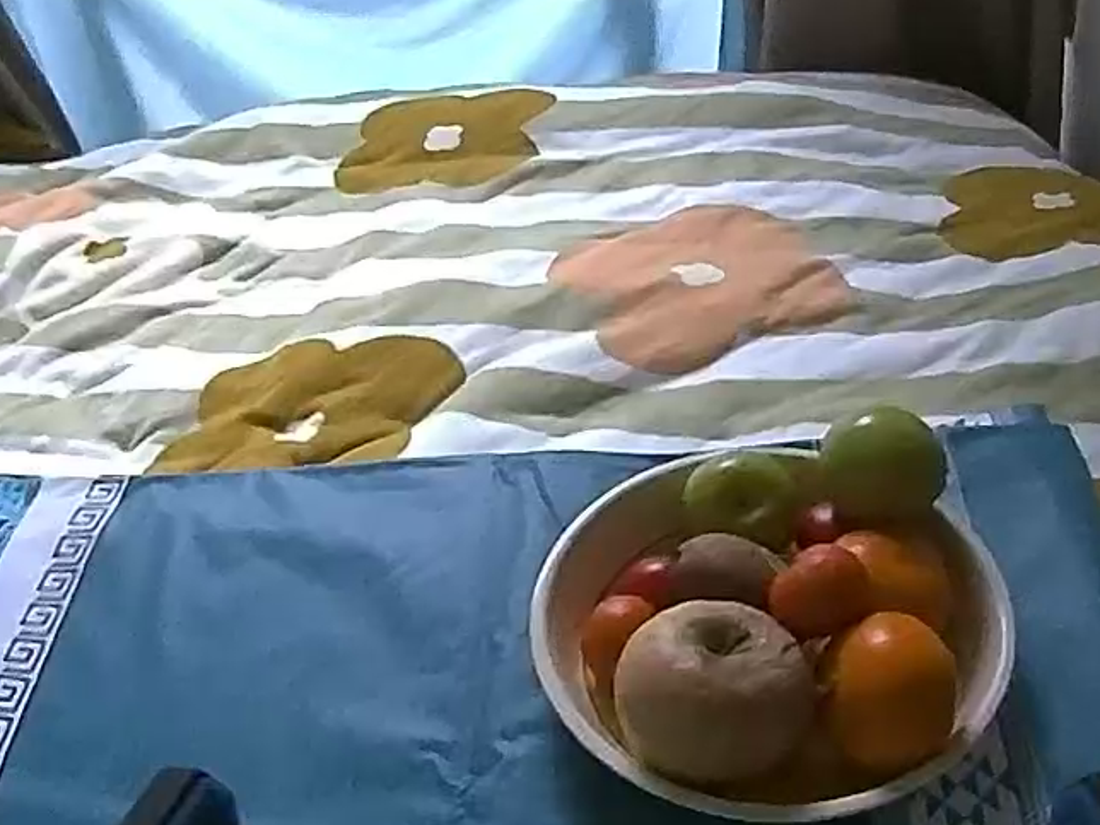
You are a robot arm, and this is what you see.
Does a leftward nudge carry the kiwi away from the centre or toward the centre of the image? Toward the centre.
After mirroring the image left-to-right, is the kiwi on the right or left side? Left.
